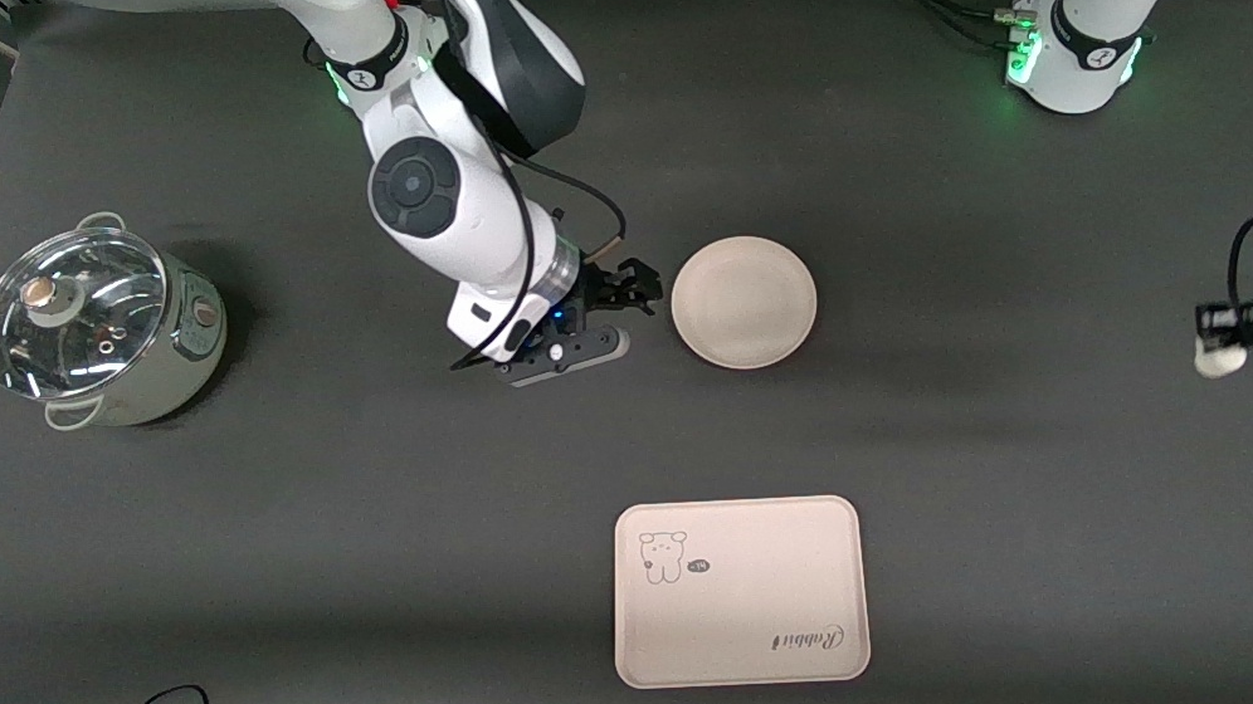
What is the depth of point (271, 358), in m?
1.141
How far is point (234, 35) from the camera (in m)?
1.354
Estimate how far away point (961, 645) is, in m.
0.974
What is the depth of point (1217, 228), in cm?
114.8
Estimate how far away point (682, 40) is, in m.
1.292
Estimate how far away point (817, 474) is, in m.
1.053
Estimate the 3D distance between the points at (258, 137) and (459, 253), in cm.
91.5
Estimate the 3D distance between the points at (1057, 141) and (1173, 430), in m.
0.450
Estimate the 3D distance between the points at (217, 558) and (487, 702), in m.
0.403
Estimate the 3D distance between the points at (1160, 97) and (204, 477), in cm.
145.8
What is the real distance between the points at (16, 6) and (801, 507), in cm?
149.0
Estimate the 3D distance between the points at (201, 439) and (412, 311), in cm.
32.0
